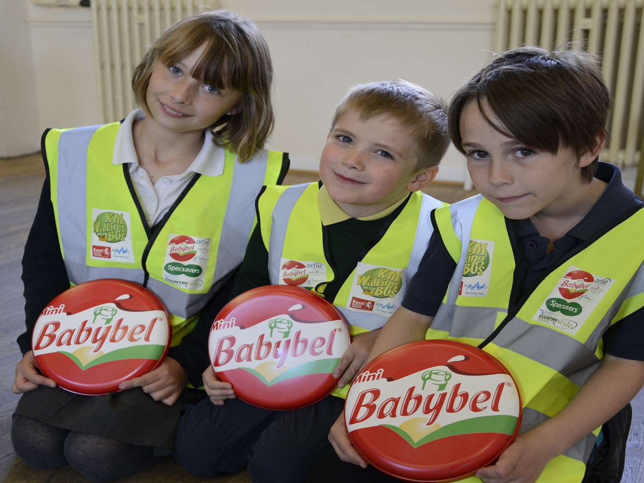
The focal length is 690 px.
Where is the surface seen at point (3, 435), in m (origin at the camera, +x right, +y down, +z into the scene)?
(-0.68, 0.41, 1.50)

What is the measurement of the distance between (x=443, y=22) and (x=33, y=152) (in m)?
3.41

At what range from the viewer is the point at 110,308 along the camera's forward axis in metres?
1.43

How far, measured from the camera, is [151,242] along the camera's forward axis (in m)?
1.52

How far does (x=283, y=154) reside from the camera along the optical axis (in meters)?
1.63

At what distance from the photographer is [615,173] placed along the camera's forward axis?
46.7 inches

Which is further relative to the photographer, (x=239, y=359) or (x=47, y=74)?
(x=47, y=74)

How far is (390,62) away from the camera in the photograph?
4501 millimetres

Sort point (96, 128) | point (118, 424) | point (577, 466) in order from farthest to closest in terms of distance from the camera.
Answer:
point (96, 128) > point (118, 424) > point (577, 466)

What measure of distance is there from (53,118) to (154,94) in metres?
4.53

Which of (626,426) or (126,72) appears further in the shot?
(126,72)

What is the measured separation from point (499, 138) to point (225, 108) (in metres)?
0.67

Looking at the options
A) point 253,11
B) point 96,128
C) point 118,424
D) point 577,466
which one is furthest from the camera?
point 253,11

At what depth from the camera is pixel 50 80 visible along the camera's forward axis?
5528 millimetres

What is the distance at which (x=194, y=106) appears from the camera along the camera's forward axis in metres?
1.49

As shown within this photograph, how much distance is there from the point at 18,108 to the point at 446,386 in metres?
5.12

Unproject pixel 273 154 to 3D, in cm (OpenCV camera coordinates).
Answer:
(-11, -20, 164)

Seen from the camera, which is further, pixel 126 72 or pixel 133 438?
pixel 126 72

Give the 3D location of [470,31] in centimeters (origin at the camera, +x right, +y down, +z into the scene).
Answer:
(92, -130, 427)

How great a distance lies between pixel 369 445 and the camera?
1.10 m

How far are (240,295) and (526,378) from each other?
580 mm

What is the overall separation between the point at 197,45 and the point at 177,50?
44 mm

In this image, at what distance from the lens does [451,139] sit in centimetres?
129
